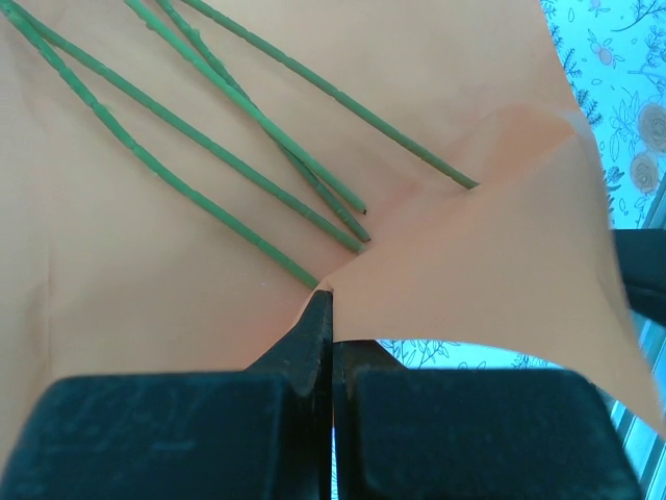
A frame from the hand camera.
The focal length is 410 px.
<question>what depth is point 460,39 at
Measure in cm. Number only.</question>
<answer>25.5</answer>
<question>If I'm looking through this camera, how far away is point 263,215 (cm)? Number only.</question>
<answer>20.2</answer>
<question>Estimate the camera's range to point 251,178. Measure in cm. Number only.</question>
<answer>20.1</answer>
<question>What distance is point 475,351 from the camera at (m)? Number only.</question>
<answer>0.226</answer>
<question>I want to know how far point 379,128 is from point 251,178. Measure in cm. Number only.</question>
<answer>7.9</answer>
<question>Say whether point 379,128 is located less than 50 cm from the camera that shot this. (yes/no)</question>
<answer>yes</answer>
